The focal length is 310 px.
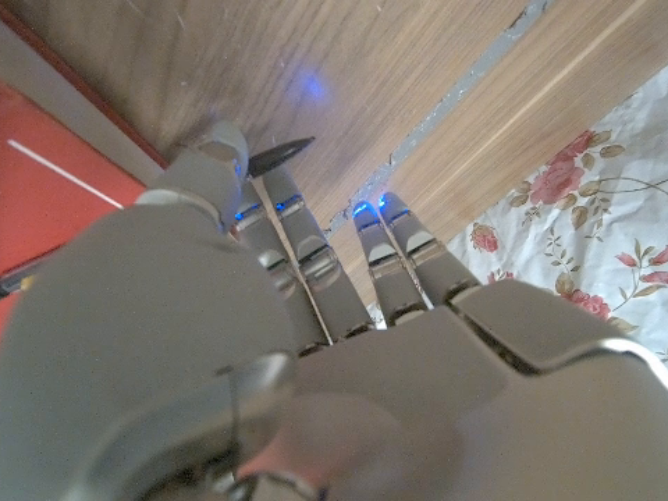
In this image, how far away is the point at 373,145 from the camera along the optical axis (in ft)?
0.741

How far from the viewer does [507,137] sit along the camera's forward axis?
0.300m

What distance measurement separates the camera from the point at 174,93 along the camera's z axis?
14.3 cm

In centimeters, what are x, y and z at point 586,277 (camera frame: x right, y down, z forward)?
(29.3, 2.9, 34.5)

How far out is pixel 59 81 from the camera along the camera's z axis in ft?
0.362

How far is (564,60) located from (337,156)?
0.199m

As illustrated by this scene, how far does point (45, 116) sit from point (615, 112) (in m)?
0.508

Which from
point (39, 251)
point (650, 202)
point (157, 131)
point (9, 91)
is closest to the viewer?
point (9, 91)

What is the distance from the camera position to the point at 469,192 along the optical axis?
1.201 feet

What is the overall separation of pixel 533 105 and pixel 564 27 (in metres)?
0.069

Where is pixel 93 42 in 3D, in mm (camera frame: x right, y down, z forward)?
(-86, -68, 118)

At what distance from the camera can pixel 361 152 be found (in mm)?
226

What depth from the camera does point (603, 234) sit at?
33.7 centimetres

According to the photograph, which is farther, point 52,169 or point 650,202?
point 650,202

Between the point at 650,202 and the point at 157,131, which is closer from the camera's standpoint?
the point at 157,131

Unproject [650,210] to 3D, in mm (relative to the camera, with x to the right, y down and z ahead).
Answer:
(332, -38, 310)

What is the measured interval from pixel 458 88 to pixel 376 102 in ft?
0.219

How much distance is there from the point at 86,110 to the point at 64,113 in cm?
1.7

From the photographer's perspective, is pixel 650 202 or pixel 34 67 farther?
pixel 650 202

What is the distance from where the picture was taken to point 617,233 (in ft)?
1.077

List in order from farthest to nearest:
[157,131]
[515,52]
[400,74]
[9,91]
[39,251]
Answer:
1. [515,52]
2. [400,74]
3. [157,131]
4. [39,251]
5. [9,91]

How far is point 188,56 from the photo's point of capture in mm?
133

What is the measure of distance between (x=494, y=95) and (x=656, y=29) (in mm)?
174
